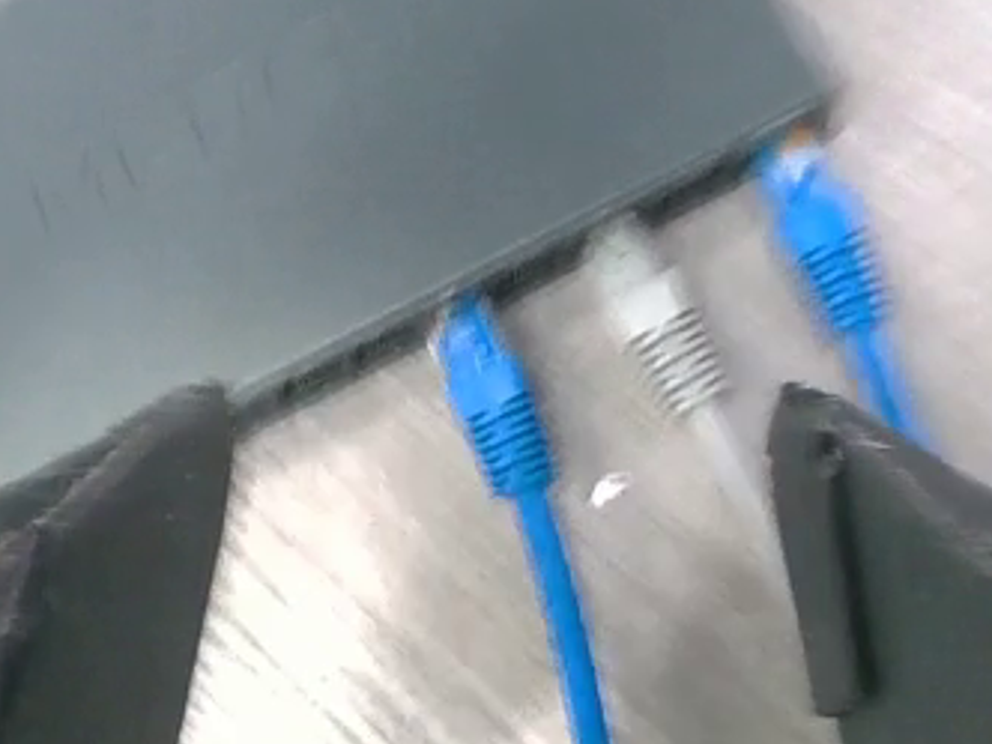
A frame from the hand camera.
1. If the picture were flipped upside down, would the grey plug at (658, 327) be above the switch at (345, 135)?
yes
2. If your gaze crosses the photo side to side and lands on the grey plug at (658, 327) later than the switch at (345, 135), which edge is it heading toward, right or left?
right
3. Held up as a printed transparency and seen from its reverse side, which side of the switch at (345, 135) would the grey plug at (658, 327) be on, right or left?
left
